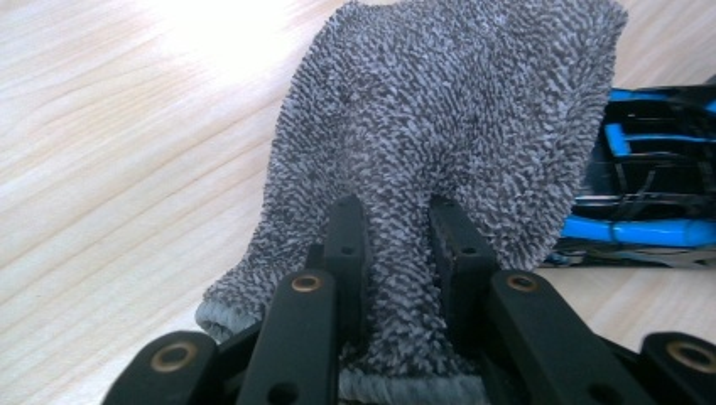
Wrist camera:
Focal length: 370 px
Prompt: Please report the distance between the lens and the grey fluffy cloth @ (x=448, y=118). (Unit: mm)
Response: 98 mm or so.

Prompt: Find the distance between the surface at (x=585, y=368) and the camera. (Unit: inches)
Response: The camera is 1.9 in from the surface at (x=585, y=368).

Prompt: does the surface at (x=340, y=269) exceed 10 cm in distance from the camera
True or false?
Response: false

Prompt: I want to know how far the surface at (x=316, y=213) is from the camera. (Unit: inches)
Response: Close to 4.2 in.

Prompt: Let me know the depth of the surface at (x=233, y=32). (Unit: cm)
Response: Roughly 16.8 cm from the viewpoint.

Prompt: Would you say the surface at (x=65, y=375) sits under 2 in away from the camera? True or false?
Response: false

